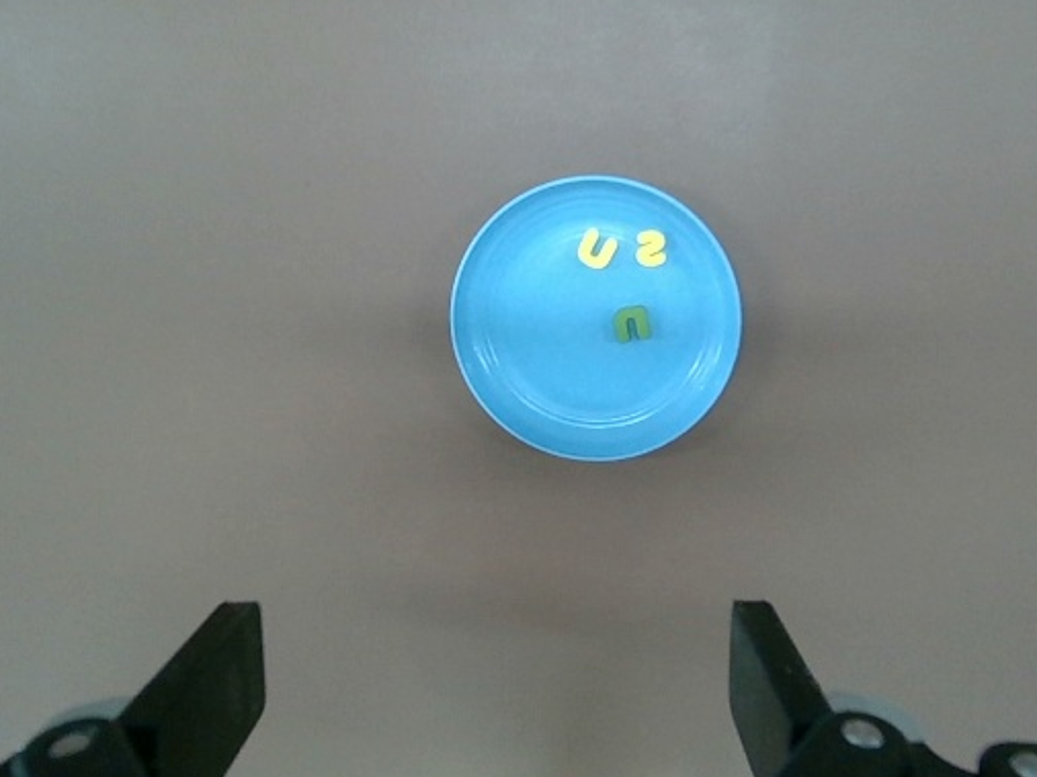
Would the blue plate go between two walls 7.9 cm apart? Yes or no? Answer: no
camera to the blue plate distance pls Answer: The blue plate is at a depth of 55.7 cm.
